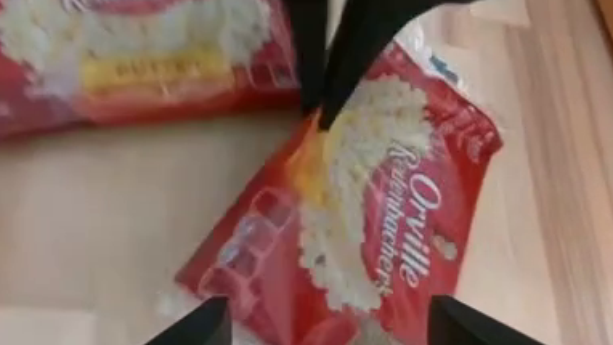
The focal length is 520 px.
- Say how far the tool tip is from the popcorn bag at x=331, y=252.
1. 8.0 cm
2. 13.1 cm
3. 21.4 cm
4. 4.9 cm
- 1
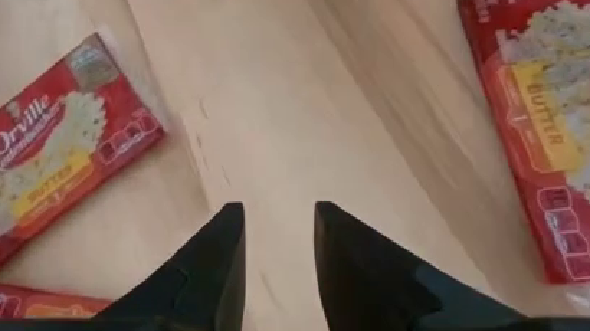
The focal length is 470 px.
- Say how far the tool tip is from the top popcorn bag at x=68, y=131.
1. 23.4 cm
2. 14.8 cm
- 1
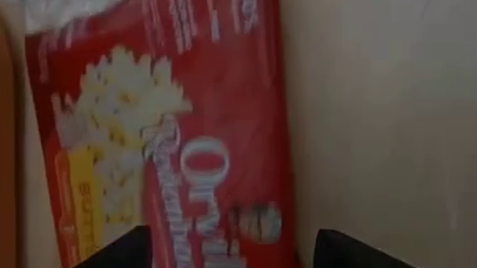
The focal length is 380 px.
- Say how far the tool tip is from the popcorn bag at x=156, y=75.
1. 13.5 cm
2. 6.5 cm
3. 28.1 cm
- 2
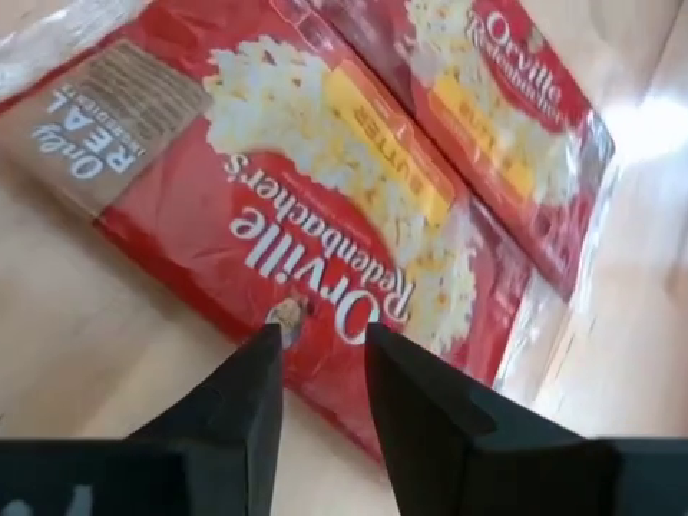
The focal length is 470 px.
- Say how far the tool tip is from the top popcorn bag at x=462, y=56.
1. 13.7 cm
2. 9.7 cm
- 1
